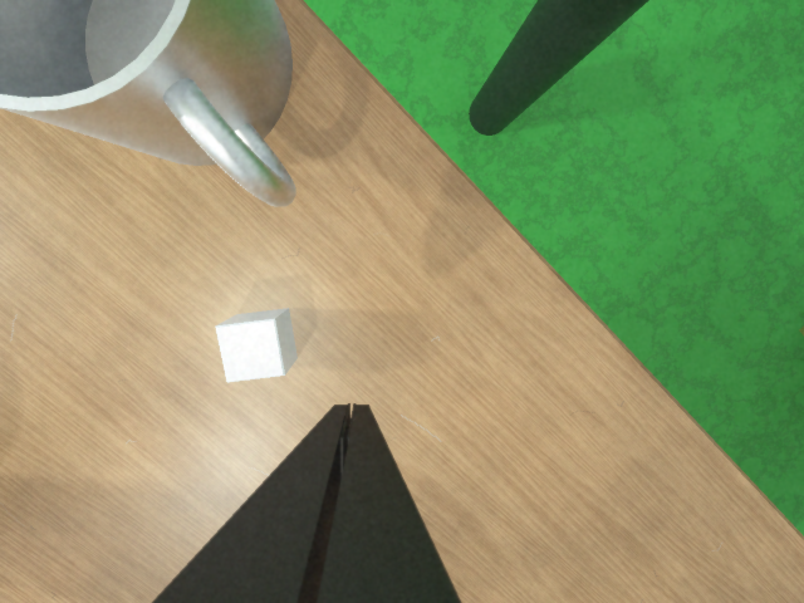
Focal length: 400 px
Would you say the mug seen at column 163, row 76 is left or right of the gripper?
Left
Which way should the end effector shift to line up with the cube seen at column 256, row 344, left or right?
Left
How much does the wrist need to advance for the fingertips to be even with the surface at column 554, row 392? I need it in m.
0.071 m
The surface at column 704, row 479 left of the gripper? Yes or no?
No
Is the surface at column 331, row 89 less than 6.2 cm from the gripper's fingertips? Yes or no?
No
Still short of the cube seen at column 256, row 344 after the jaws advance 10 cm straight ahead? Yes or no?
No
